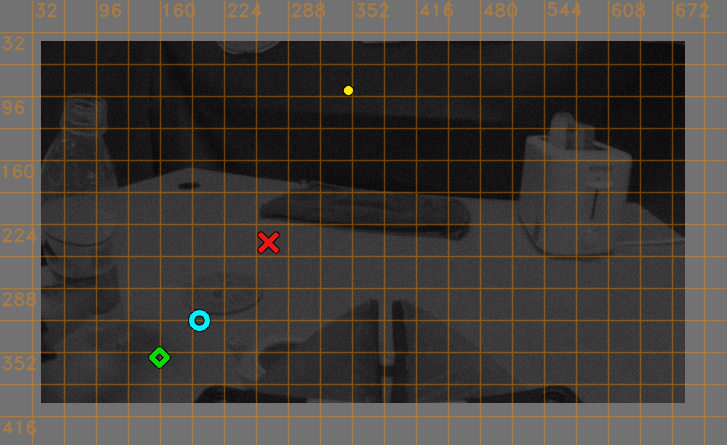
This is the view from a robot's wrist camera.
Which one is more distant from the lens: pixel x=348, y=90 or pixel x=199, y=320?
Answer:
Pixel x=348, y=90.
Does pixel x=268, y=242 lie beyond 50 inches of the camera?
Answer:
No.
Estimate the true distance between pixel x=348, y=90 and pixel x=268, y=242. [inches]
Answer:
16.9 inches.
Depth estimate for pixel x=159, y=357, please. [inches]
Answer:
10.9 inches.
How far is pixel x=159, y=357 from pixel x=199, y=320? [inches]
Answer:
2.9 inches.
